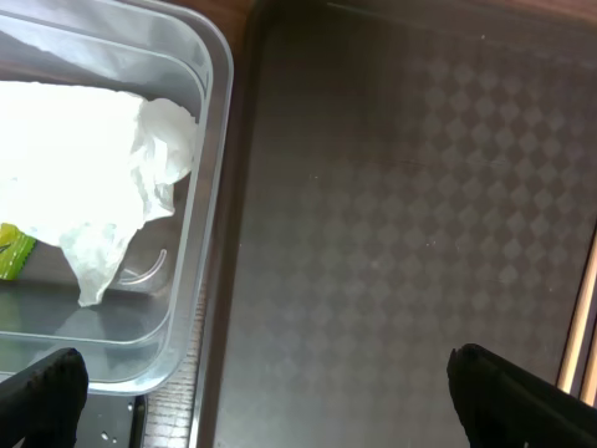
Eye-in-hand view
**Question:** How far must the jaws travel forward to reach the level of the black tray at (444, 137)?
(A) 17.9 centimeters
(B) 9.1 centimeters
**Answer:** (A) 17.9 centimeters

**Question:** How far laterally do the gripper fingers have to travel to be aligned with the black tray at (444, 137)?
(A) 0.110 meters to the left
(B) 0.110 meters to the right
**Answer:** (B) 0.110 meters to the right

